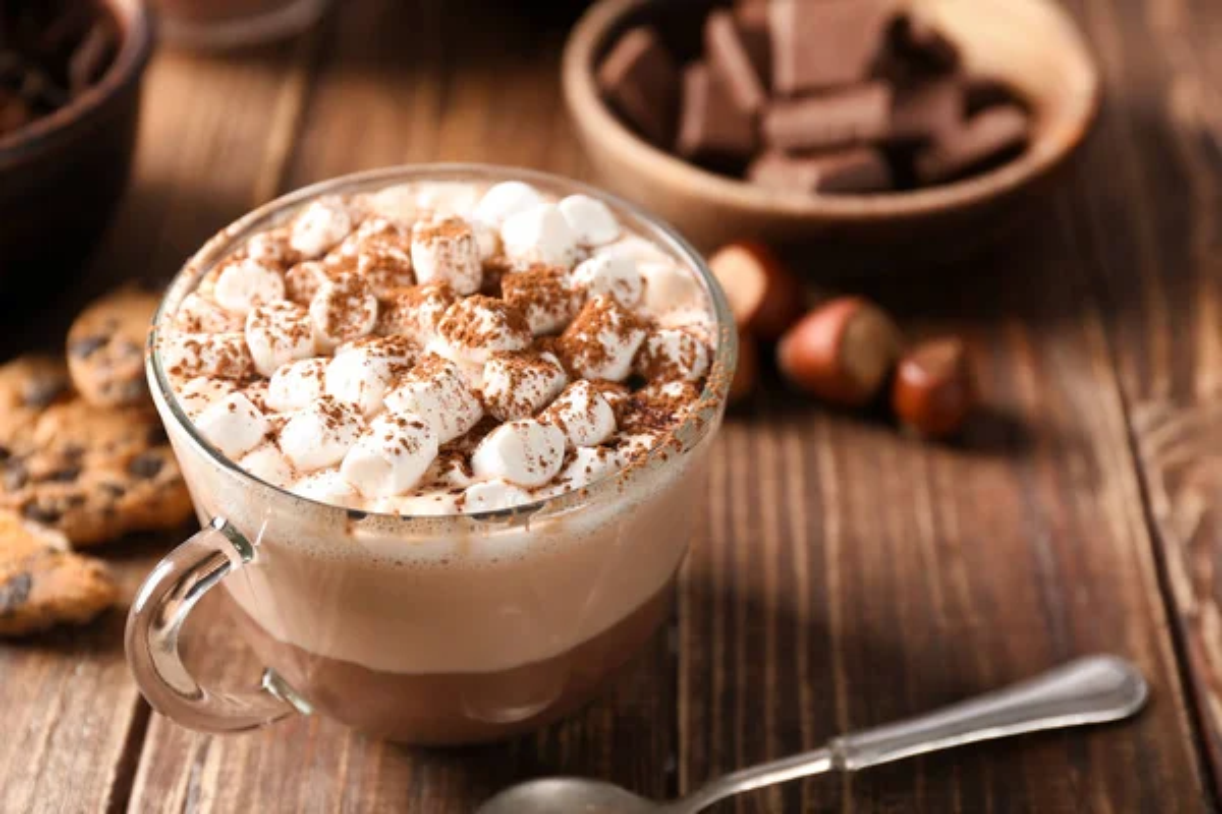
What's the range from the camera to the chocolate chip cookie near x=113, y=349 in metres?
0.432 m or so.

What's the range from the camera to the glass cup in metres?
0.332 m or so.

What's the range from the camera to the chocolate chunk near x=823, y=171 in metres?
0.475 m or so.

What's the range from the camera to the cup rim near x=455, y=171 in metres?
0.390 m or so.

